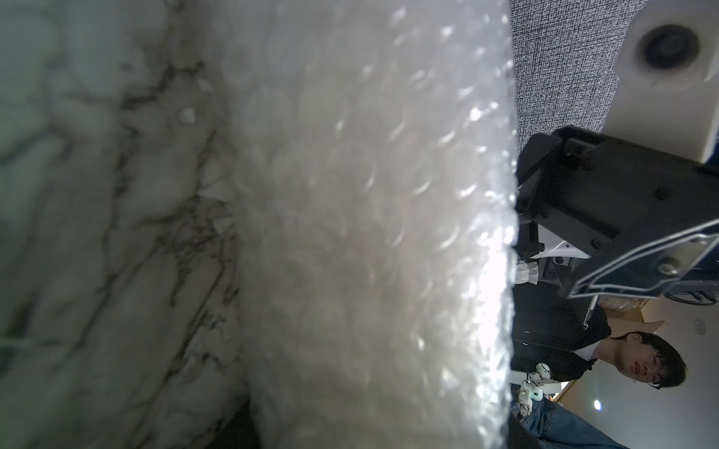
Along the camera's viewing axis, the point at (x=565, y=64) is 50.0 centimeters out.
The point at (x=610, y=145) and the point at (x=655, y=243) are 6.5 centimeters apart.
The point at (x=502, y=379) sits 6.5 centimeters from the camera.
